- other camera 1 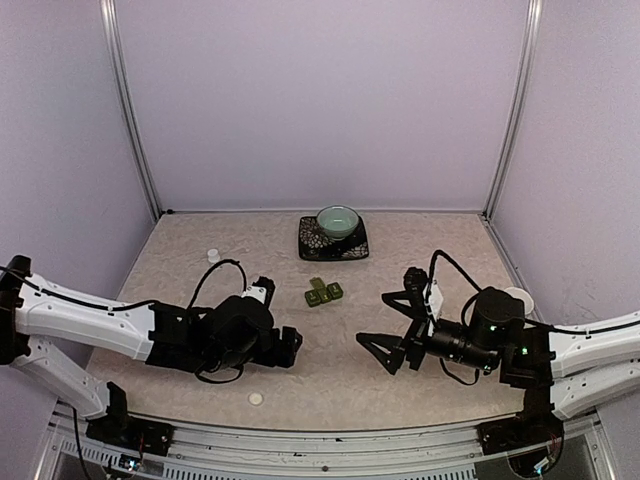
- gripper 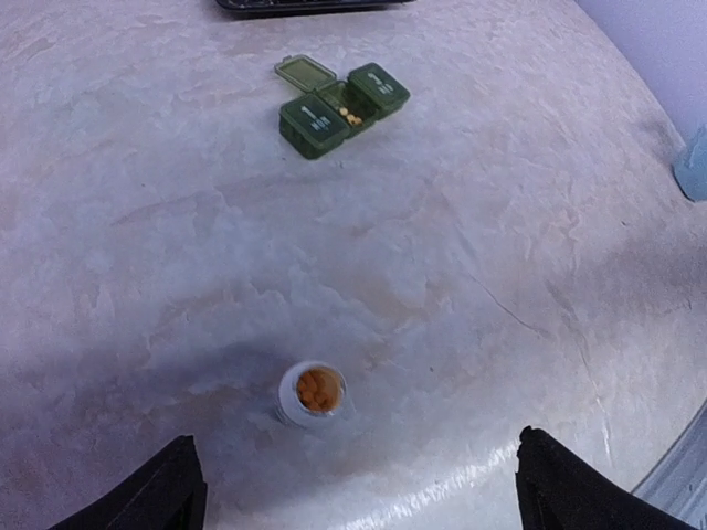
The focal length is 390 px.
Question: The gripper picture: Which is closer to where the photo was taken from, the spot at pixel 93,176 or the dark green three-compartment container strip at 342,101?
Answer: spot at pixel 93,176

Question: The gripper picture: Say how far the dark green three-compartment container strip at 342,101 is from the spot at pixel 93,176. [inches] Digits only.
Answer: 6.9

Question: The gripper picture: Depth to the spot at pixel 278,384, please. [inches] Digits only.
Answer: 7.5

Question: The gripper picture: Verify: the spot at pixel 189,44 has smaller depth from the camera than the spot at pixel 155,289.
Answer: Nope

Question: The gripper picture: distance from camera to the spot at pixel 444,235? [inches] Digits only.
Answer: 9.6

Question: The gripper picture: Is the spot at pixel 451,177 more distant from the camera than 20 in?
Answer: Nope

